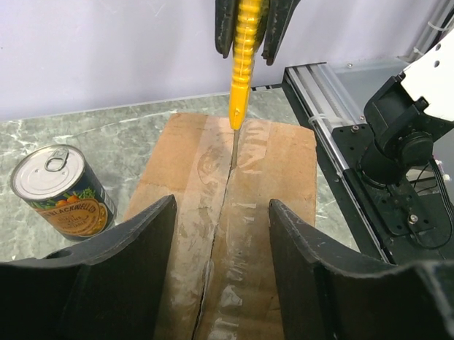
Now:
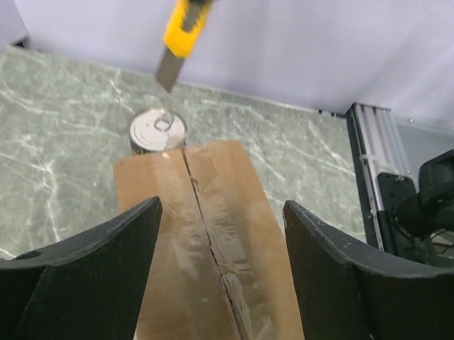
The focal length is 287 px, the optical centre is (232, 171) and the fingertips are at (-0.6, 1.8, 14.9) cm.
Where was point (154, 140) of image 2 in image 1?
[47, 186]
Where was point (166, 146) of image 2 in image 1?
[63, 187]
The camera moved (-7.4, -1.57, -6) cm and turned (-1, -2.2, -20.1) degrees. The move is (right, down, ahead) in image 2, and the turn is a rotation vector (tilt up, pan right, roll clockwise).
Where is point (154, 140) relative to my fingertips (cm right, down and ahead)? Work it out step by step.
Same point in image 1: (47, 186)
Lens distortion: small
Corrected for the turn = (47, 186) rotated by (1, 2.2, 20.1) degrees = (69, 120)
Parallax in x = 69 - 154 = -85 px
Pixels from centre = 69 - 232 = -163 px
Depth = (focal length · move right - pixels from centre · move ahead) / parallax = (287 · (-7.4) - (-163) · (-6)) / (-85) = (-2123.8 - 978) / (-85) = -3101.8 / (-85) = 36.5 cm
Right of the camera = (x - centre x) · depth / focal length = (154 - 232) · 36.5 / 287 = -9.9 cm
Down from the camera = (y - centre y) · depth / focal length = (140 - 171) · 36.5 / 287 = -3.9 cm
From the fingertips = (right, down, depth) - fingertips = (-9.9, -3.9, 36.5) - (-0.6, 1.8, 14.9) = (-9.3, -5.7, 21.6) cm
Between the fingers? no
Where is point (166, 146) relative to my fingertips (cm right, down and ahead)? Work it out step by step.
Same point in image 1: (63, 187)
Lens distortion: small
Corrected for the turn = (63, 187) rotated by (1, 2.2, 20.1) degrees = (83, 126)
Parallax in x = 83 - 166 = -83 px
Pixels from centre = 83 - 232 = -149 px
Depth = (focal length · move right - pixels from centre · move ahead) / parallax = (287 · (-7.4) - (-149) · (-6)) / (-83) = (-2123.8 - 894) / (-83) = -3017.8 / (-83) = 36.4 cm
Right of the camera = (x - centre x) · depth / focal length = (166 - 232) · 36.4 / 287 = -8.4 cm
Down from the camera = (y - centre y) · depth / focal length = (146 - 171) · 36.4 / 287 = -3.2 cm
From the fingertips = (right, down, depth) - fingertips = (-8.4, -3.2, 36.4) - (-0.6, 1.8, 14.9) = (-7.8, -5.0, 21.5) cm
Between the fingers? no
